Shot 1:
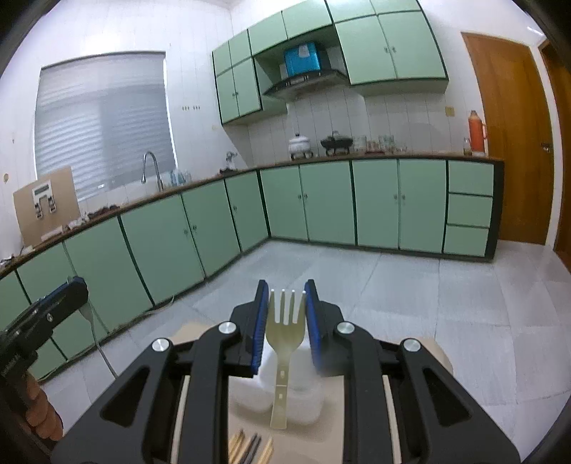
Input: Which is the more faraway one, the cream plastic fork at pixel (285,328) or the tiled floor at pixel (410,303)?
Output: tiled floor
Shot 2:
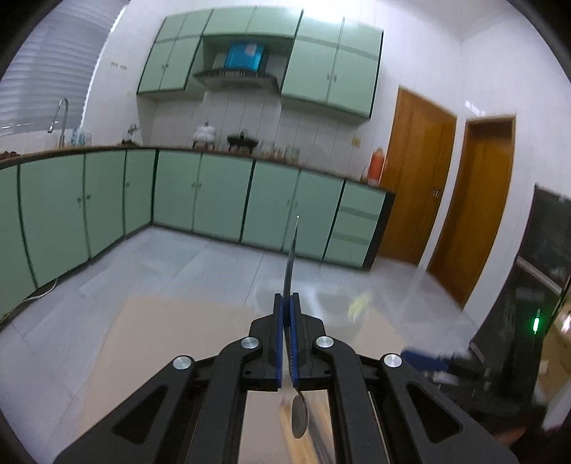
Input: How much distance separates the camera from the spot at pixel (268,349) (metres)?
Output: 0.08
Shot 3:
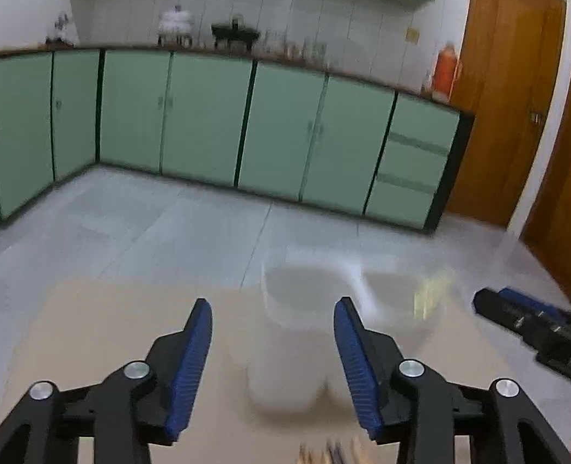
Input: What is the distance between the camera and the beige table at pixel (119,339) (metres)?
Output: 0.29
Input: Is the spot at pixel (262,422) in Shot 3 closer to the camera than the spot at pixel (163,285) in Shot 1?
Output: yep
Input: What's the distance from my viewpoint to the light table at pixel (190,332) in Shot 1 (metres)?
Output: 0.45
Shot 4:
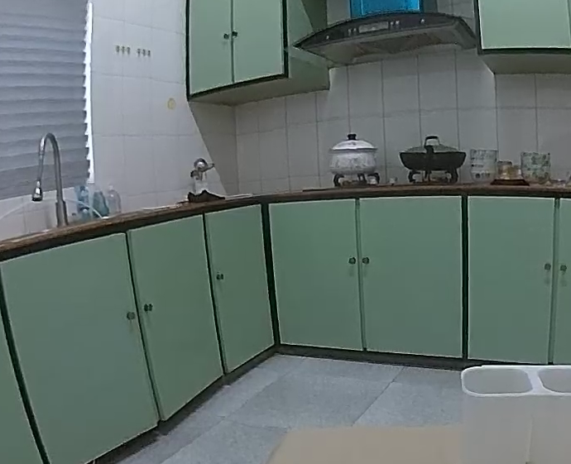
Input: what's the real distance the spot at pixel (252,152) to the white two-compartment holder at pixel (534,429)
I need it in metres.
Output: 2.76
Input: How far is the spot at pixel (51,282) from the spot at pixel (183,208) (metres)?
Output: 0.67
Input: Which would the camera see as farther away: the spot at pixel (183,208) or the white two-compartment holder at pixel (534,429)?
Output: spot at pixel (183,208)
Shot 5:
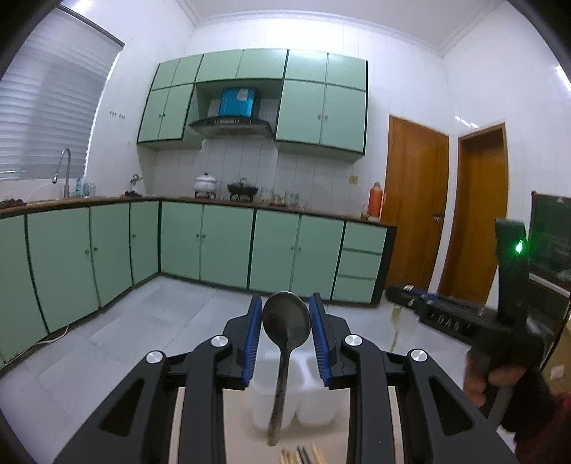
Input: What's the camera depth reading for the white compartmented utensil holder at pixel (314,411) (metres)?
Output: 0.26
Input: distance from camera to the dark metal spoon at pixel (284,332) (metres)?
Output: 0.12
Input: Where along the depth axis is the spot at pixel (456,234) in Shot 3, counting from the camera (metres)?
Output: 2.03
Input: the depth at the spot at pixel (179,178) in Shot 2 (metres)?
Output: 1.70
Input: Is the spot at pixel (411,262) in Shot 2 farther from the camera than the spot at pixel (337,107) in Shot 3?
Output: yep
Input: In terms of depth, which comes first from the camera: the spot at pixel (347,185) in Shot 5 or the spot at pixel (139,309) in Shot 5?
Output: spot at pixel (139,309) in Shot 5
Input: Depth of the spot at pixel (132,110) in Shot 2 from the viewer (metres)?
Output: 1.54
